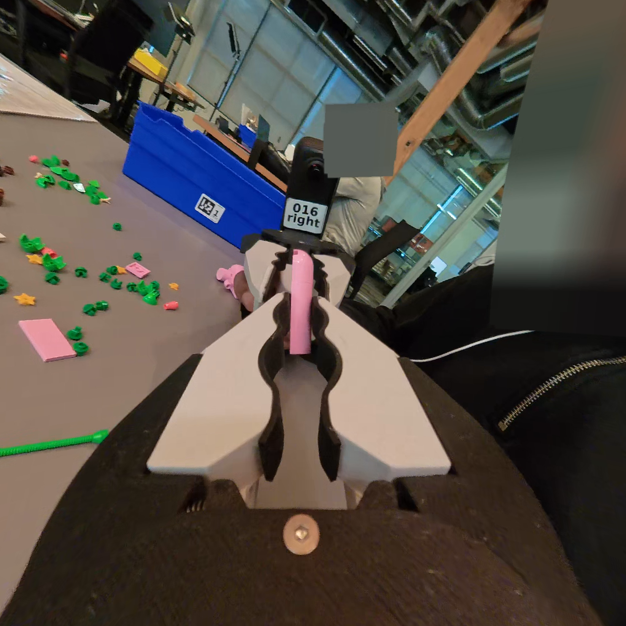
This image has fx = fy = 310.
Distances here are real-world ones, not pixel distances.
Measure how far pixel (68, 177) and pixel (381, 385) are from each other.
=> roughly 433mm
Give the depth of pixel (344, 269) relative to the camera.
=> roughly 233mm
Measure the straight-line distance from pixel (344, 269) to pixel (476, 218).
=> roughly 5302mm
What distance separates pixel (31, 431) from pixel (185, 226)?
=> roughly 381mm
